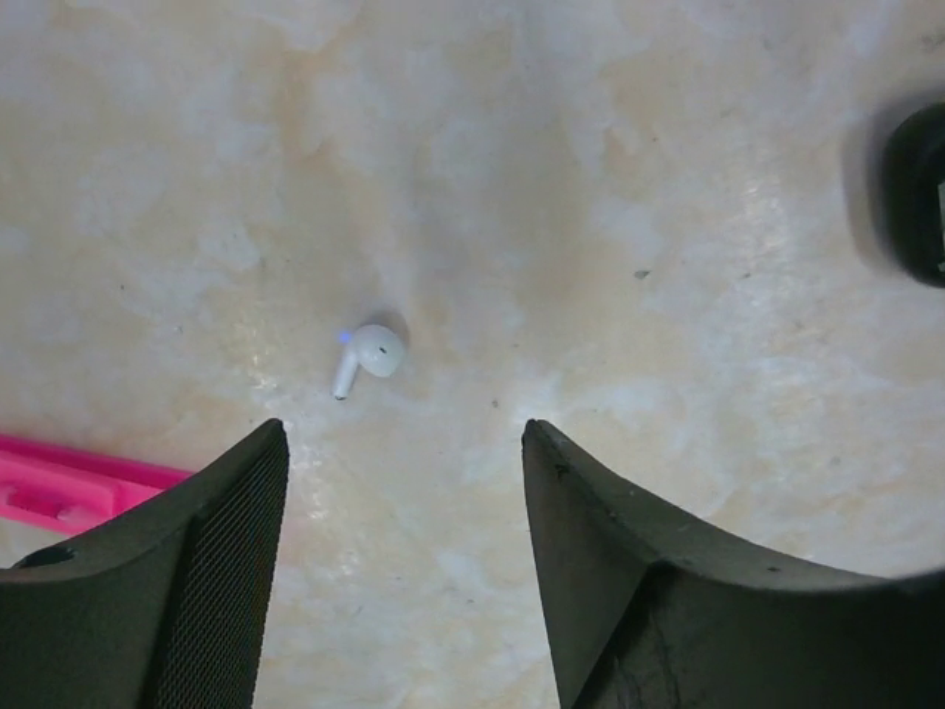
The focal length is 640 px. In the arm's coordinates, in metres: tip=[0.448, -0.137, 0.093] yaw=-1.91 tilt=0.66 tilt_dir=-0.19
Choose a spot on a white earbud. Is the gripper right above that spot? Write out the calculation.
White earbud: pixel (375, 347)
Going straight down, the gripper lands at: (429, 366)
Offset right in the image ≈ -0.018 m
Offset up in the image ≈ 0.006 m
Image right, in the arm's axes = (cos(yaw), sin(yaw)) = (cos(-1.91), sin(-1.91)) = (-0.333, -0.943)
Image up, in the arm's axes = (-sin(yaw), cos(yaw)) = (0.943, -0.333)
Move = offset right × image right + offset up × image up = -0.018 × (-0.333, -0.943) + 0.006 × (0.943, -0.333) = (0.012, 0.015) m
Target = tip + move = (0.448, -0.137) + (0.012, 0.015) = (0.460, -0.122) m
Length of the move = √(0.012² + 0.015²) = 0.019 m
Lined up (within 0.02 m)? 0.019 < 0.02, so yes
